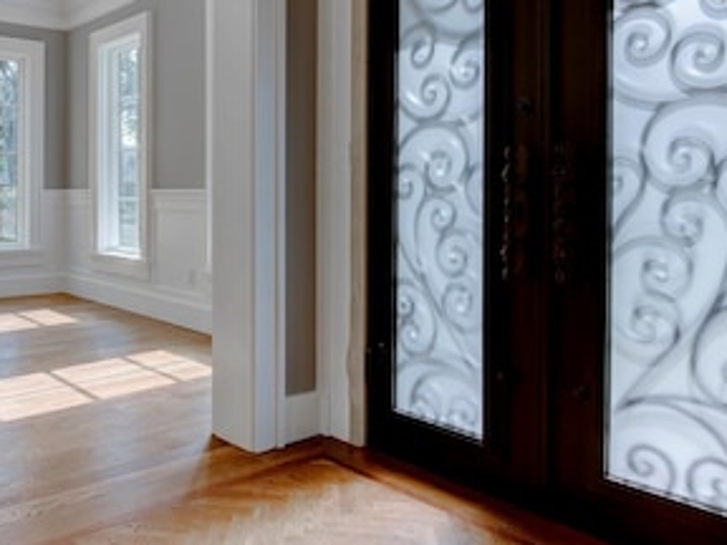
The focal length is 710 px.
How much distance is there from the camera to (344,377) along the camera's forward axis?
2.78m

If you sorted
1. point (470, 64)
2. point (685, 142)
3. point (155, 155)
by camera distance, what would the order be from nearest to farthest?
point (685, 142)
point (470, 64)
point (155, 155)

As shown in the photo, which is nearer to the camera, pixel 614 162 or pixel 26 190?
pixel 614 162

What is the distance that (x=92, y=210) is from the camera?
19.1 feet

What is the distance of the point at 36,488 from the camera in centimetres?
224

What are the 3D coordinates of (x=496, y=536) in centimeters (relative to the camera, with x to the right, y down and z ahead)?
(34, 72, 216)

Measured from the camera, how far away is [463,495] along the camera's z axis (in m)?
2.41

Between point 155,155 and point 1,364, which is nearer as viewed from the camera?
point 1,364

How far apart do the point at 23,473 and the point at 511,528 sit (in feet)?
5.14

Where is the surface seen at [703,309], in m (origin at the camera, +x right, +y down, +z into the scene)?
(0.83, 0.08, 2.00)

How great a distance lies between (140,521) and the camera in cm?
207

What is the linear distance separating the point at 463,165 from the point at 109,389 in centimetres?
204

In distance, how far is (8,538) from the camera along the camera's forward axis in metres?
1.92

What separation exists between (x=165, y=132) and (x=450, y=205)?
129 inches

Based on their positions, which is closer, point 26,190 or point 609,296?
point 609,296

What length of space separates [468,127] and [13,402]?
2.31m

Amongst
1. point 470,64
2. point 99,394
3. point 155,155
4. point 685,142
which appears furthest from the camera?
point 155,155

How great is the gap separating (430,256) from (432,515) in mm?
824

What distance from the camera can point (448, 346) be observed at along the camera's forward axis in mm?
2518

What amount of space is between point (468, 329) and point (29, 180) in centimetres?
493

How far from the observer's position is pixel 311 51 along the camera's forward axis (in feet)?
8.74

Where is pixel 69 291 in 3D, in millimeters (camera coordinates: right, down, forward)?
(-2712, 178, 6194)

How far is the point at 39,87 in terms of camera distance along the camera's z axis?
19.2 ft
